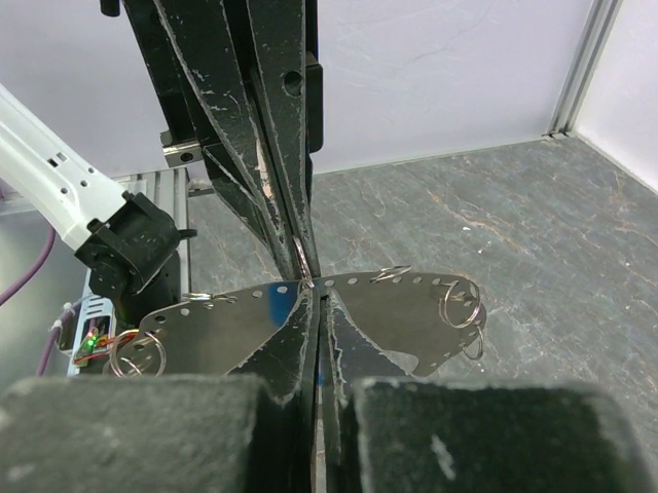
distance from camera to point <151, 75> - 7 in
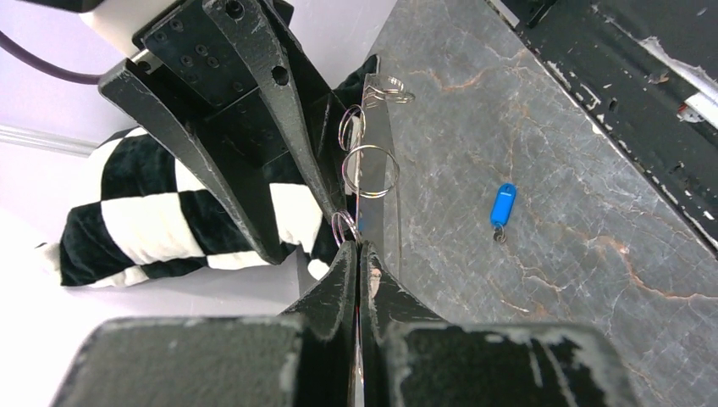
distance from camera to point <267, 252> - 8 in
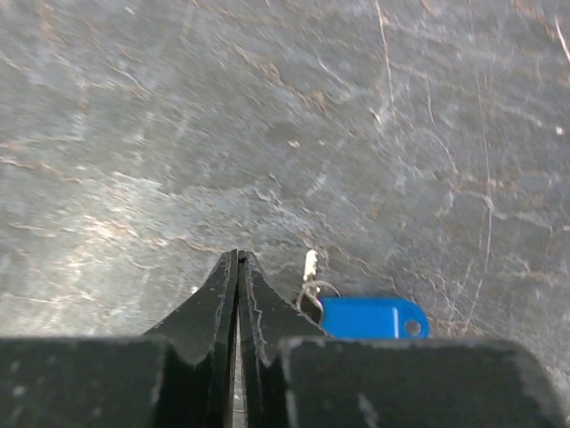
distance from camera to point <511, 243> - 8 in
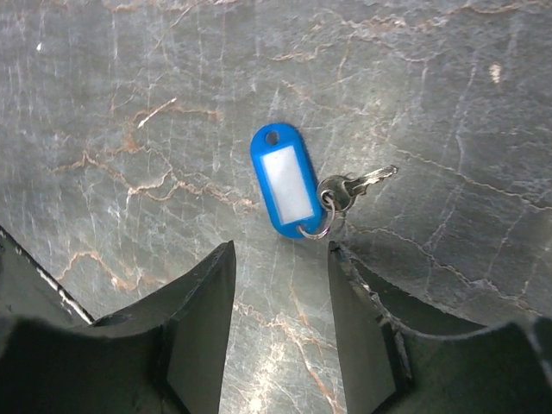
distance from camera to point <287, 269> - 7 in
